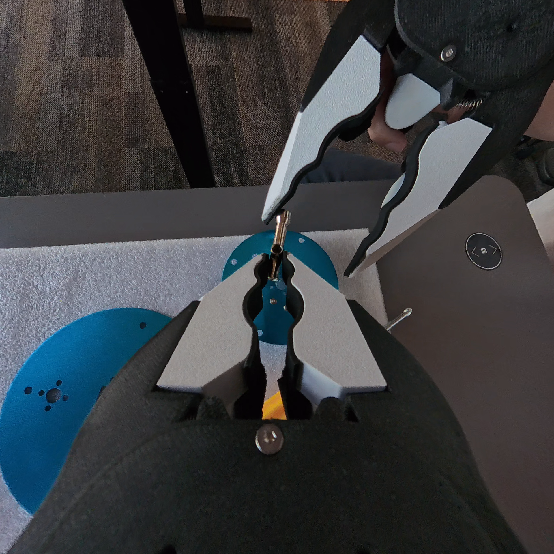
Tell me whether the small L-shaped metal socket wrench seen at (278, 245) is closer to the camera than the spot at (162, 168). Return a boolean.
True
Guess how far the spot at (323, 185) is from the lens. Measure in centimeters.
About 20.4 centimeters from the camera.
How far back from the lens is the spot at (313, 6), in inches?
Roughly 52.3 inches.
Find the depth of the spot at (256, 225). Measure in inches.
Roughly 7.4 inches from the viewpoint.
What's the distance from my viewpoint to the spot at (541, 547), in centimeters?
Looks like 15.2 centimeters.
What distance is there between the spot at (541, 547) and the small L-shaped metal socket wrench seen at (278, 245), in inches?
I'd say 10.3 inches.
